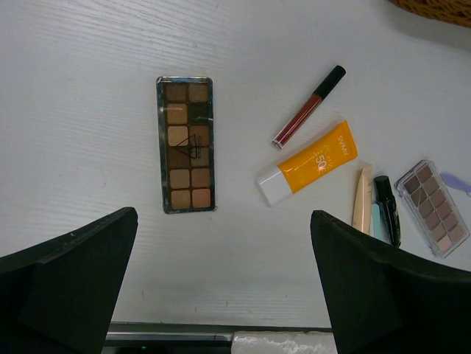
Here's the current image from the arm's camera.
In the image, the sideways direction toward the red lip gloss at (333, 79) for the gripper is right.
Considering only the image's vertical axis, the way the beige tube at (362, 212) lies from the red lip gloss at (333, 79) is down.
Best lateral move for the gripper to line up with the beige tube at (362, 212): right.
